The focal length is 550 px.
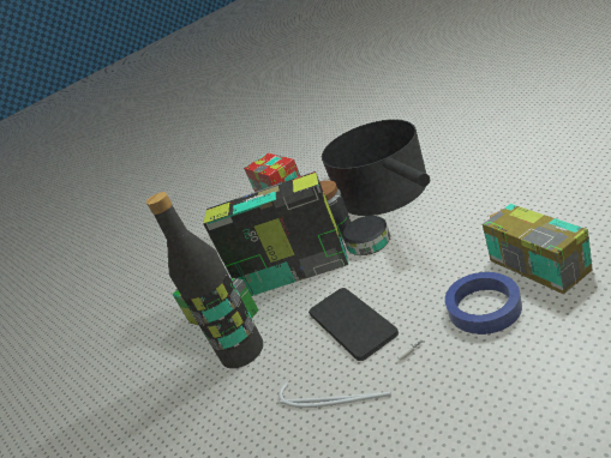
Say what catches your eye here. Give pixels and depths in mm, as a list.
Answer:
- bottle (207, 289): 794 mm
- phone (353, 324): 851 mm
- can (366, 235): 989 mm
- pot (377, 178): 1050 mm

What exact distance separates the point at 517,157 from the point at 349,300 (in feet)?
1.57

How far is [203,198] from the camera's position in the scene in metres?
1.46

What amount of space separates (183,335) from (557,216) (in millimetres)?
675

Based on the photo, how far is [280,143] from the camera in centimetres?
160.0

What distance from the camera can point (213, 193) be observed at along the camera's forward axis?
4.811 feet

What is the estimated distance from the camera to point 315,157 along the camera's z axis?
1.43m

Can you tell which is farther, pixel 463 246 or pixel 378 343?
pixel 463 246

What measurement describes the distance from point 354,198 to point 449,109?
18.42 inches

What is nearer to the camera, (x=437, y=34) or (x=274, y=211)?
(x=274, y=211)

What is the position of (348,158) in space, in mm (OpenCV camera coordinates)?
(96, -157, 1223)

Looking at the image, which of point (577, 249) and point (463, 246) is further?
point (463, 246)

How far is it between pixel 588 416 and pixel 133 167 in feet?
5.29

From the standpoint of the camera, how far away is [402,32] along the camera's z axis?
211.6cm

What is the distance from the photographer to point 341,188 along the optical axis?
1104 mm

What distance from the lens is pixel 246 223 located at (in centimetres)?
93.8

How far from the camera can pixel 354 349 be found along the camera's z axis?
31.75 inches

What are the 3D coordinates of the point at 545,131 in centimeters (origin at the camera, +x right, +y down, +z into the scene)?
(50.1, -20.4, 114.2)
